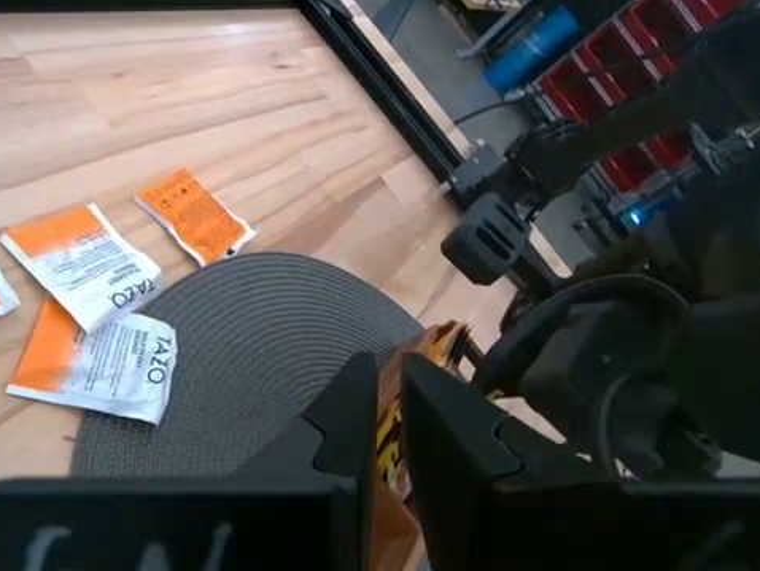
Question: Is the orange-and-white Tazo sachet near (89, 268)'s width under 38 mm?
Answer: no

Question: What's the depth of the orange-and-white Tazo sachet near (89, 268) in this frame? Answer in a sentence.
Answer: It's about 311 mm away.

